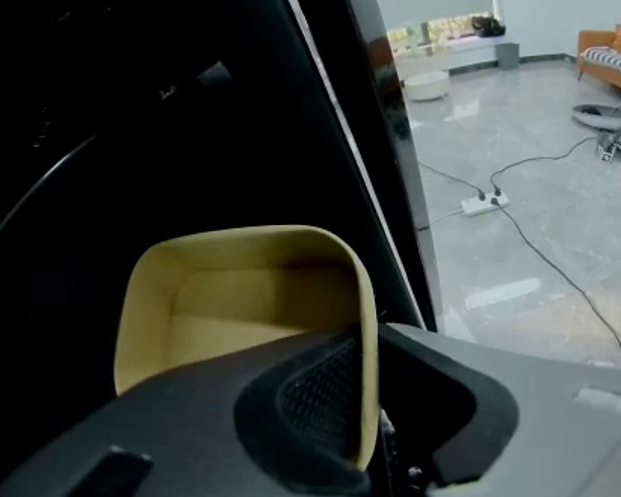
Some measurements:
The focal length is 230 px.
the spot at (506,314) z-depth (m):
0.571
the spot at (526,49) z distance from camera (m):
1.205
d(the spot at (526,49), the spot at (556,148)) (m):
2.078
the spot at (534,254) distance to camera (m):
0.591
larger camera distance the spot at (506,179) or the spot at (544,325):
spot at (506,179)
